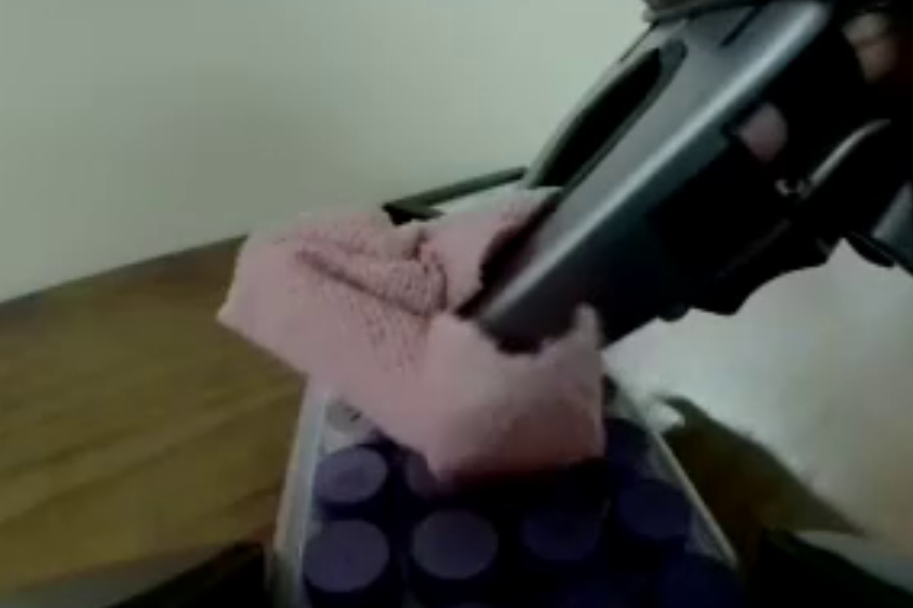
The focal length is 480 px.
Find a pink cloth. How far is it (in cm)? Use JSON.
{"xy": [352, 294], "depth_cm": 10.1}
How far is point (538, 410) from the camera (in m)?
0.096
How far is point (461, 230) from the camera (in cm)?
11.0
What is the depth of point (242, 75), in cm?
25.2
